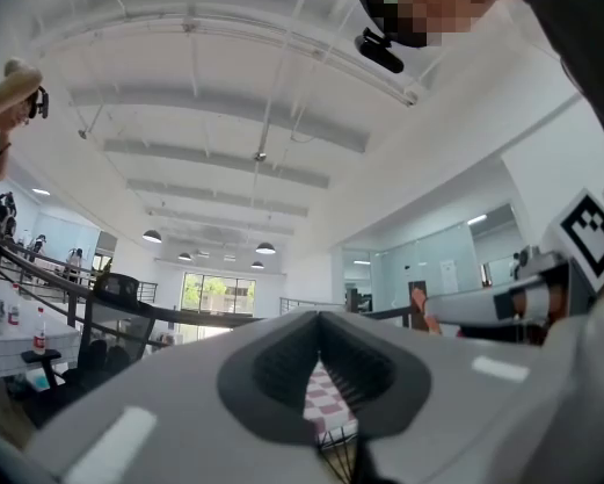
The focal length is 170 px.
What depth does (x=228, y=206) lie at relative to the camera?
4763 mm

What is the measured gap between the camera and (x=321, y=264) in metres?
4.48

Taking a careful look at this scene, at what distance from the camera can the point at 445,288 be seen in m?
2.86

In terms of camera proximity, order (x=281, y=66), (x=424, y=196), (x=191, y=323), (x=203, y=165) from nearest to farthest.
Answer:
(x=191, y=323)
(x=281, y=66)
(x=424, y=196)
(x=203, y=165)

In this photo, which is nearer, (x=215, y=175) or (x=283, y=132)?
(x=283, y=132)

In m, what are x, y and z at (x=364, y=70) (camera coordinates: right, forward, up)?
(0.647, 1.289, 1.820)

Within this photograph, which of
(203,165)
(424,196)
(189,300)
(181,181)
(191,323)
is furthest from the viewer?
(189,300)

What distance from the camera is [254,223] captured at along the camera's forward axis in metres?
5.84

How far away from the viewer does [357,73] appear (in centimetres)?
135.8

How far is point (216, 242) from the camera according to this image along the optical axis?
5.92 m

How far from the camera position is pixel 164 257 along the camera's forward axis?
5334 mm

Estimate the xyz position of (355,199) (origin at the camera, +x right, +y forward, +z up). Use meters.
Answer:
(0.978, 3.050, 0.782)

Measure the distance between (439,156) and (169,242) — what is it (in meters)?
7.45

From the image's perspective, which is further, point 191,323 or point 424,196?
point 424,196

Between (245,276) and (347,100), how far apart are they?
5.60 meters

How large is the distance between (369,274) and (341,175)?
2.81 metres

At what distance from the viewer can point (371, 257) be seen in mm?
4629

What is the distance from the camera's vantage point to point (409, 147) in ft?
6.01

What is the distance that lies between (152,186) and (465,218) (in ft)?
24.17

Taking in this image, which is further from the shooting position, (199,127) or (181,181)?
(181,181)

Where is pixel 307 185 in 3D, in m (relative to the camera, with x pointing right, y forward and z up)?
(0.126, 3.863, 1.300)

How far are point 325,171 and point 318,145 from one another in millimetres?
799

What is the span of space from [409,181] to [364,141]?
1302mm
